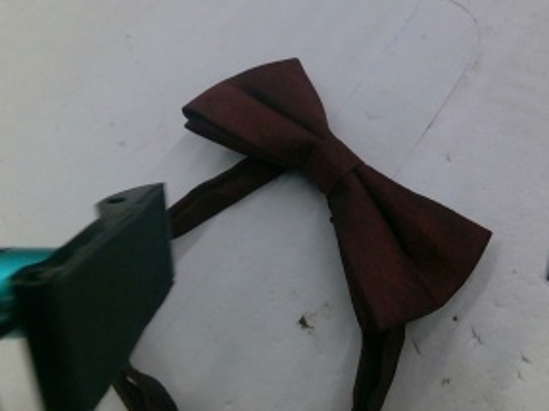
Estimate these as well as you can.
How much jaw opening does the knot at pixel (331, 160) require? ~1.8 cm
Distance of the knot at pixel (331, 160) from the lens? ~15.0 cm
